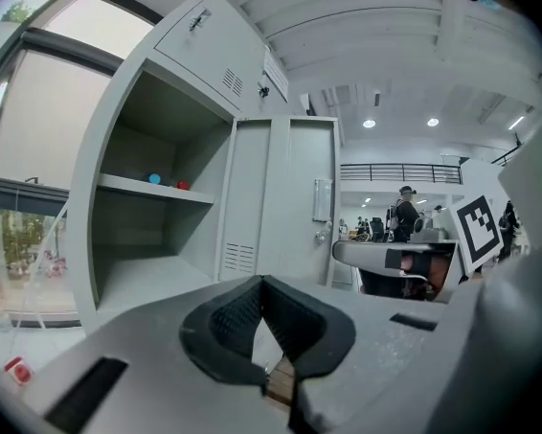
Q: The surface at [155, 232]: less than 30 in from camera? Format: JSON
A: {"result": true}
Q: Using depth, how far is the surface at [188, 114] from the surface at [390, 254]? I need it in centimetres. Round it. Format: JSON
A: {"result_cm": 50}
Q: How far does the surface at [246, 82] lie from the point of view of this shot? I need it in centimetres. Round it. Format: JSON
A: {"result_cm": 33}
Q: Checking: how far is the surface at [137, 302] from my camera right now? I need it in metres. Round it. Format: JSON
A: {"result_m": 0.17}
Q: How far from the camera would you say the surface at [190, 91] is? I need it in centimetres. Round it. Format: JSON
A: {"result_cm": 21}
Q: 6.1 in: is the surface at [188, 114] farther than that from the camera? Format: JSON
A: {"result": true}
